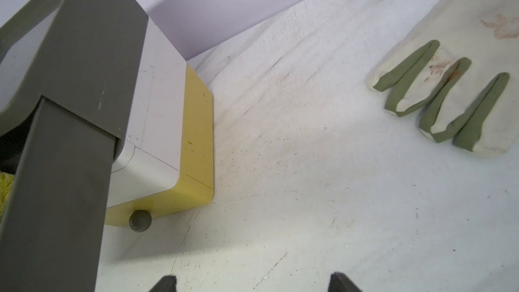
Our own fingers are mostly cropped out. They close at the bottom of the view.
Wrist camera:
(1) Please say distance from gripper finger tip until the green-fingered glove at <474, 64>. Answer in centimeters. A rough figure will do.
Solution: 30 centimetres.
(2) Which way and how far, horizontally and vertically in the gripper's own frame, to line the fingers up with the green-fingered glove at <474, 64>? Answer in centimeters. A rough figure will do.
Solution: Right: 23 centimetres, up: 8 centimetres.
